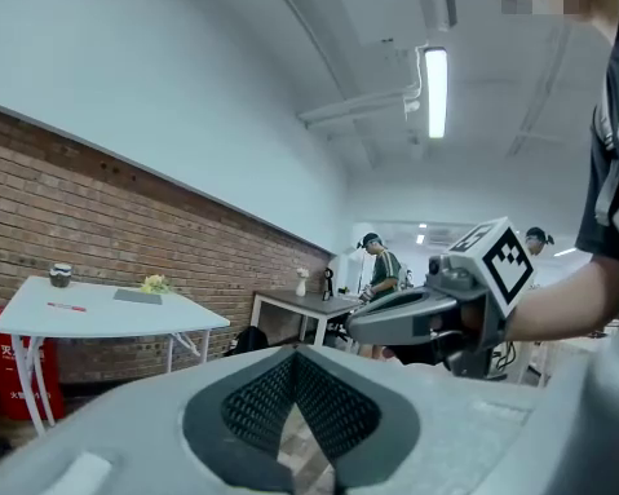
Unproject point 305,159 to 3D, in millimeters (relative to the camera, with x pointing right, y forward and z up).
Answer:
(-39, 2273, 1074)

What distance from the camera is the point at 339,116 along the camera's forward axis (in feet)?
6.639

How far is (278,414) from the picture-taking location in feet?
0.275

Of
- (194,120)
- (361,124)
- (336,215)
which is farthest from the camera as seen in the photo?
(336,215)

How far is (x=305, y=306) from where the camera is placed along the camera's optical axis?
1.628m

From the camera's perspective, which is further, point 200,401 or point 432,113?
point 432,113

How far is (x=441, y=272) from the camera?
7.29 inches

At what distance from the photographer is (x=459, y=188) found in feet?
8.930

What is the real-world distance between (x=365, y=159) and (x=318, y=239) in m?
1.722

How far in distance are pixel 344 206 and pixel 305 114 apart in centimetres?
178.8

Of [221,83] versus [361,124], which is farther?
[361,124]

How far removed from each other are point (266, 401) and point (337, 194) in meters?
3.292

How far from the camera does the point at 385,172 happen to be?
3324mm

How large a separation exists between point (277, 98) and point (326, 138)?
3.755ft

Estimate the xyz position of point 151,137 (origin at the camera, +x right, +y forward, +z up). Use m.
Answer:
(-0.886, 0.831, 0.635)

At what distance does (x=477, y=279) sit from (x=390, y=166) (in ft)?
12.247

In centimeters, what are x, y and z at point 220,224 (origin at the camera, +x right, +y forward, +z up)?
(-71.7, 147.9, 19.0)

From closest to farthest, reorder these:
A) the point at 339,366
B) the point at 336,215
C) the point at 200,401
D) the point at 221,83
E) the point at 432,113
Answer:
1. the point at 200,401
2. the point at 339,366
3. the point at 221,83
4. the point at 432,113
5. the point at 336,215

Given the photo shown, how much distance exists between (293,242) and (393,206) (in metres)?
1.927

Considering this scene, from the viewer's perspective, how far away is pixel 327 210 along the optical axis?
289.9 cm

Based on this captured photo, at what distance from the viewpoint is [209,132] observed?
1.158 meters

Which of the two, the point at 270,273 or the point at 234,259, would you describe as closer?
the point at 234,259

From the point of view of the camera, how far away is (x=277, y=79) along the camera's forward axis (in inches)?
65.78
